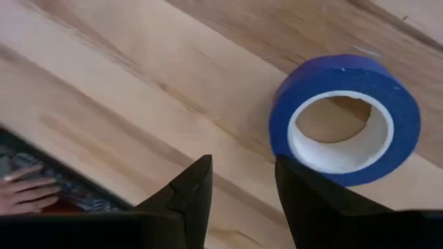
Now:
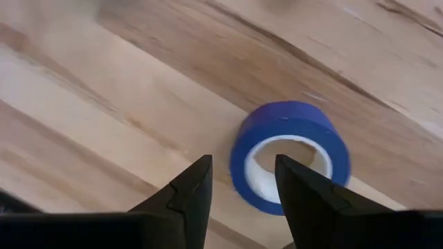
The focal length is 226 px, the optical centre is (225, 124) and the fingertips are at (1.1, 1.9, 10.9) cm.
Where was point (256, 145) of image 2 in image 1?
[301, 105]
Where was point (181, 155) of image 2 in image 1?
[211, 121]
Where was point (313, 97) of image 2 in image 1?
[364, 51]
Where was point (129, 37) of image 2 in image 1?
out of view
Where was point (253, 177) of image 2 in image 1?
[297, 145]
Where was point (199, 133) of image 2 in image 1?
[230, 97]
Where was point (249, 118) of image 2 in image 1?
[289, 78]
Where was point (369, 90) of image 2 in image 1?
[441, 41]
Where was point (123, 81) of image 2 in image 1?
[150, 40]
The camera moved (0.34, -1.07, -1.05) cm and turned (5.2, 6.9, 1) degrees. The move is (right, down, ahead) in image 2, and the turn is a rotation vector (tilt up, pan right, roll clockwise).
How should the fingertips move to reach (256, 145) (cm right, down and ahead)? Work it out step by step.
Same point in image 1: (301, 105)
Lens distortion: small
With the camera's turn undone = (301, 105) rotated by (-5.2, -6.9, -1) degrees = (271, 125)
Disparity in y = 125 - 145 = -20 px
Pixels from centre = 125 - 124 = 1 px
Depth = (focal length * move down - pixels from centre * move ahead) / disparity = (226 * (-1.07) - 1 * (-1.05)) / (-20) = (-241.82 - (-1.05)) / (-20) = -240.77 / (-20) = 12.0 cm
Right of the camera = (x - centre x) * depth / focal length = (256 - 225) * 12.0 / 226 = 1.6 cm
Down from the camera = (y - centre y) * depth / focal length = (145 - 124) * 12.0 / 226 = 1.1 cm
Offset = (right, down, depth) - fingertips = (1.6, 1.1, 12.0) - (1.1, 1.9, 10.9) = (0.5, -0.8, 1.1) cm
Would the fingertips close on that exact spot? maybe
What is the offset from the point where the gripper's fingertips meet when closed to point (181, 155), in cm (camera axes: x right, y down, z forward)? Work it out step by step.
Same point in image 1: (211, 121)
Lens distortion: small
With the camera's turn undone = (211, 121) rotated by (-5.2, -6.9, -1) degrees = (183, 142)
Disparity in y = 142 - 155 = -13 px
Pixels from centre = 142 - 124 = 18 px
Depth = (focal length * move down - pixels from centre * move ahead) / disparity = (226 * (-1.07) - 18 * (-1.05)) / (-13) = (-241.82 - (-18.9)) / (-13) = -222.92 / (-13) = 17.1 cm
Right of the camera = (x - centre x) * depth / focal length = (181 - 225) * 17.1 / 226 = -3.3 cm
Down from the camera = (y - centre y) * depth / focal length = (155 - 124) * 17.1 / 226 = 2.3 cm
Offset = (right, down, depth) - fingertips = (-3.3, 2.3, 17.1) - (1.1, 1.9, 10.9) = (-4.4, 0.4, 6.2) cm
Would the fingertips close on that exact spot? no
